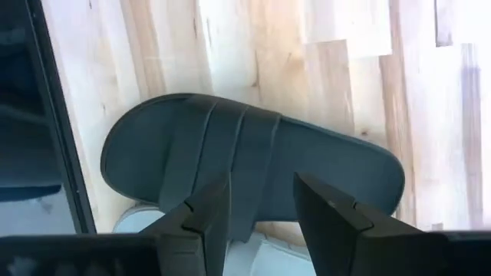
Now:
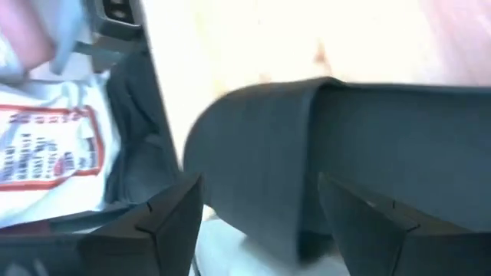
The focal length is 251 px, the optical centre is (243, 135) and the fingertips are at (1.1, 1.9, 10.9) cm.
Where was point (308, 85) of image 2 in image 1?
[268, 115]
